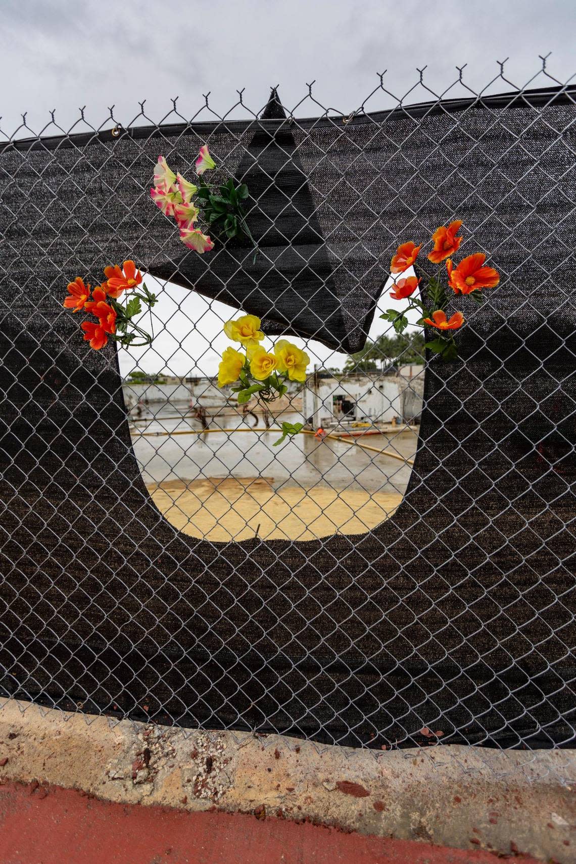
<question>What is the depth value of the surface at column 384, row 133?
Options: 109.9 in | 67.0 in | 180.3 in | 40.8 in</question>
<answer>40.8 in</answer>
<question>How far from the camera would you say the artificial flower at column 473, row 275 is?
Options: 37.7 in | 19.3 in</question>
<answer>37.7 in</answer>
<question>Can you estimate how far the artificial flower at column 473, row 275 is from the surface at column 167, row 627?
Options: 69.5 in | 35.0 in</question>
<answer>35.0 in</answer>
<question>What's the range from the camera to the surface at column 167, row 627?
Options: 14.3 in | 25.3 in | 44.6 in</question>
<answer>44.6 in</answer>
